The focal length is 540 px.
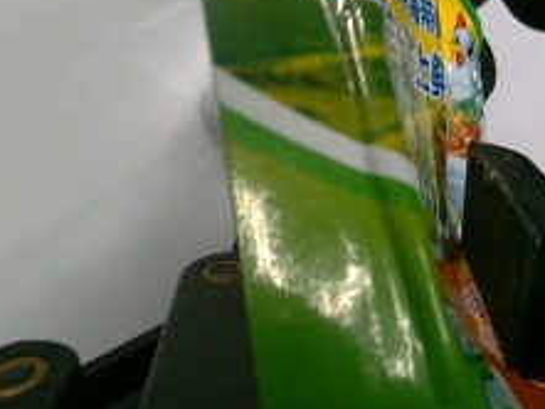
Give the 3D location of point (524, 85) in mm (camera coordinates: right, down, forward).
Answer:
(160, -76, 319)

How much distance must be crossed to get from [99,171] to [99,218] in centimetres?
1.8

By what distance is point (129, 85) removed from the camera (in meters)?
0.22

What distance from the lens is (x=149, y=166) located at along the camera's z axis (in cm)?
21.7

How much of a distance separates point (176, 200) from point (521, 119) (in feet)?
0.72

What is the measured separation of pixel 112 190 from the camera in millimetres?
210

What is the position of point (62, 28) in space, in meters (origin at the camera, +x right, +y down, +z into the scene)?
(-0.078, -0.067, 0.211)

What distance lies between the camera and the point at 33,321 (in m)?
0.19

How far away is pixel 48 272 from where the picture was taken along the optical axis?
0.647 feet

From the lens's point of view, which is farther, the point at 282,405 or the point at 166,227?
the point at 166,227

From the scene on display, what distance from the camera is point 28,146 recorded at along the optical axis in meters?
0.20

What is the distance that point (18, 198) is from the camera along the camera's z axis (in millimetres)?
197

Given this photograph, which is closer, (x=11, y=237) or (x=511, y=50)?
(x=11, y=237)

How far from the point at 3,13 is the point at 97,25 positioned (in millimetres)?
31

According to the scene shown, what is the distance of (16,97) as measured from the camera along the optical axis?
0.660 ft

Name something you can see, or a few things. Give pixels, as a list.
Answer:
- bag [341, 190]

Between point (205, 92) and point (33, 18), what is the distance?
6.8 cm
